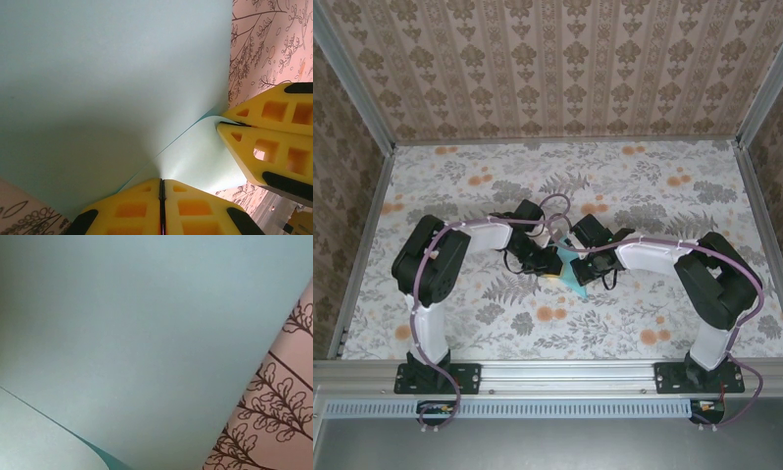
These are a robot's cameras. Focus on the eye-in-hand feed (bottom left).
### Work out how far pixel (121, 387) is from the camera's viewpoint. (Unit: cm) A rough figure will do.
9 centimeters.

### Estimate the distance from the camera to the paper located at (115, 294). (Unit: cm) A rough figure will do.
9 centimeters.

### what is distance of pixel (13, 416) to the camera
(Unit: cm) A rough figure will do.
9 centimeters.

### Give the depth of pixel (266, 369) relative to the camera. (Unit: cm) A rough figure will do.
9 centimeters.

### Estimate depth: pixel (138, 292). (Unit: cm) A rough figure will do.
9 centimeters.

